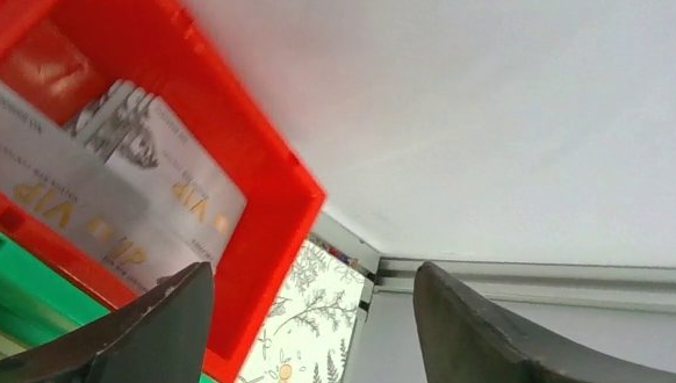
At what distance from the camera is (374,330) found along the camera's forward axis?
493mm

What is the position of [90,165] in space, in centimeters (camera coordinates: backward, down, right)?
(-22.4, -1.2, -11.3)

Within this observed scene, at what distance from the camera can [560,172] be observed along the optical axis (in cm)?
28.4

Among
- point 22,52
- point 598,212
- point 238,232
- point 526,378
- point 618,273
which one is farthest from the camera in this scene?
point 618,273

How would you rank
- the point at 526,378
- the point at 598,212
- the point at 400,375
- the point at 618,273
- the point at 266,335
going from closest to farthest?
the point at 526,378 < the point at 598,212 < the point at 266,335 < the point at 618,273 < the point at 400,375

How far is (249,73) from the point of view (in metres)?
0.271

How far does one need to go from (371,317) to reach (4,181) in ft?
1.206

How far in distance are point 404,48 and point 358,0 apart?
3.2cm

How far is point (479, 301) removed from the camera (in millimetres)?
109

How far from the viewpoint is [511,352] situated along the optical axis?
8.1 cm

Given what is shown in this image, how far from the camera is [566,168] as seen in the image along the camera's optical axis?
0.280 meters

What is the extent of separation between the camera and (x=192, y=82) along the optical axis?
0.243 metres

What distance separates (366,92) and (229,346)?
144 mm

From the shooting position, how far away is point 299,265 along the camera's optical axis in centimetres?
38.6

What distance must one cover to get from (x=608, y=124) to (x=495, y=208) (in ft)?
0.394

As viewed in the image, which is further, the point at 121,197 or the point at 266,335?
the point at 266,335

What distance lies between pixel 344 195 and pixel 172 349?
287 mm

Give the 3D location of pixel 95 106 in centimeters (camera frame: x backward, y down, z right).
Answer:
(-24.8, -4.3, -12.2)

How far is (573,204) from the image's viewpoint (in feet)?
1.037

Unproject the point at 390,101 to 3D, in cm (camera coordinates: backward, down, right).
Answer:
(-26.4, -4.6, 2.7)

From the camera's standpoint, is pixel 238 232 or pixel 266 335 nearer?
pixel 238 232

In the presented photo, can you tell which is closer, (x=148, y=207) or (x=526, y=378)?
(x=526, y=378)

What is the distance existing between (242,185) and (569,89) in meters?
0.179
